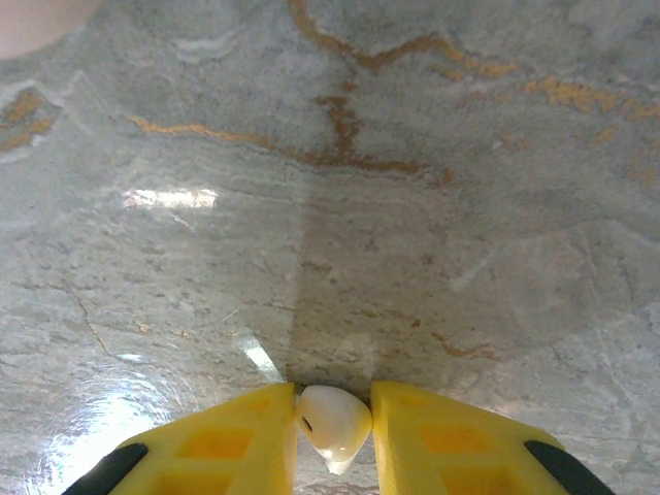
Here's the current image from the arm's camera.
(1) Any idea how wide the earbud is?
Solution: approximately 14 millimeters
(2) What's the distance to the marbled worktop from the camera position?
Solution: approximately 64 millimeters
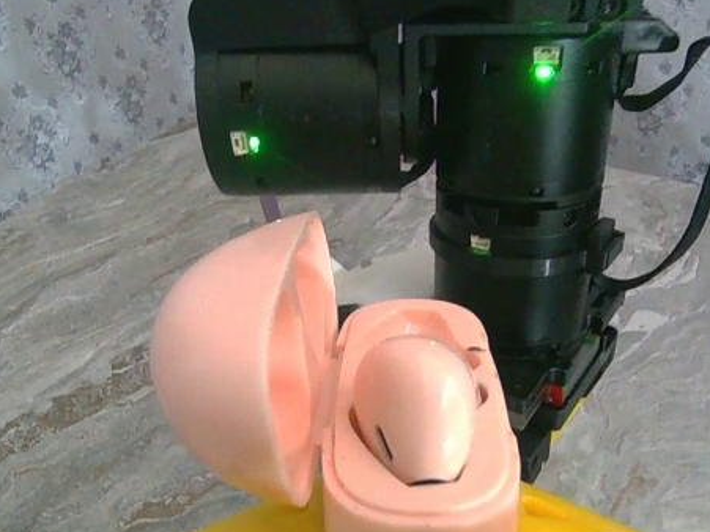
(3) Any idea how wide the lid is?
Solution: approximately 22 millimeters
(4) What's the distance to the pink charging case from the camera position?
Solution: approximately 59 millimeters
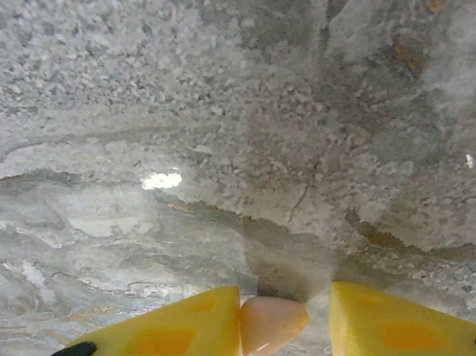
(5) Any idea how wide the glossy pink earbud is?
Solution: approximately 16 millimeters
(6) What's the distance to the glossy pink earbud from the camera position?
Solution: approximately 89 millimeters
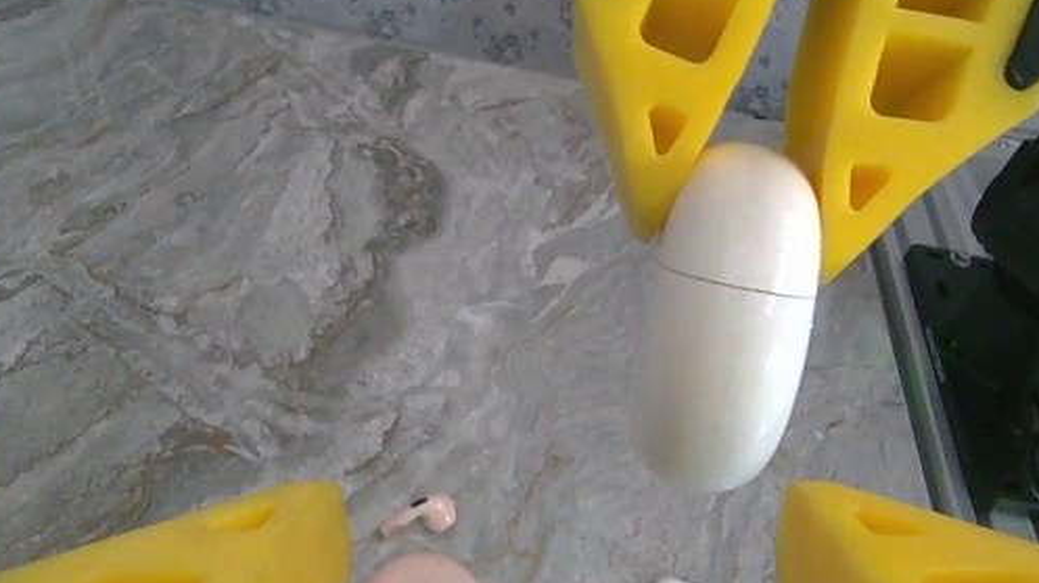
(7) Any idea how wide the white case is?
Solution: approximately 20 millimeters
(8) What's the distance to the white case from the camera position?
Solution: approximately 95 millimeters
